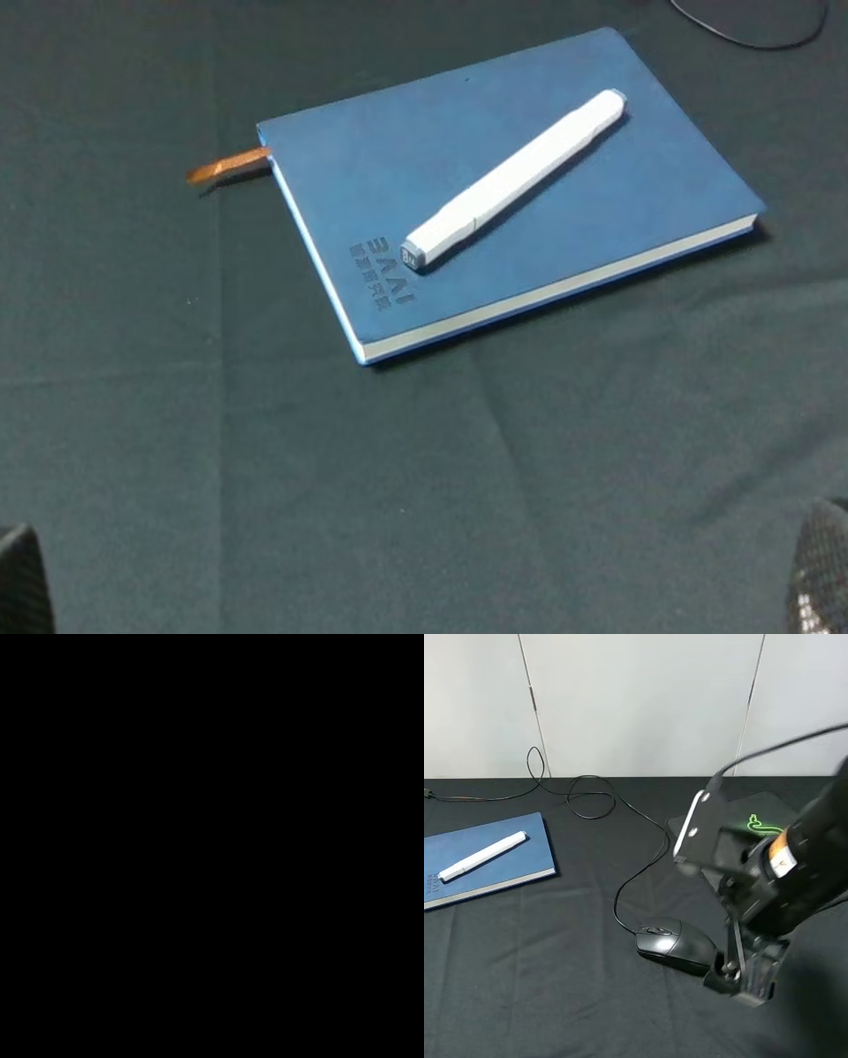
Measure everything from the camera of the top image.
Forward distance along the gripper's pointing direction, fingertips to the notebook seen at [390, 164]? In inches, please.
14in

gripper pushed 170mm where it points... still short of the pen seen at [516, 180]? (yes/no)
yes

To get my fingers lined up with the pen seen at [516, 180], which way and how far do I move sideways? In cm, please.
right: 6cm

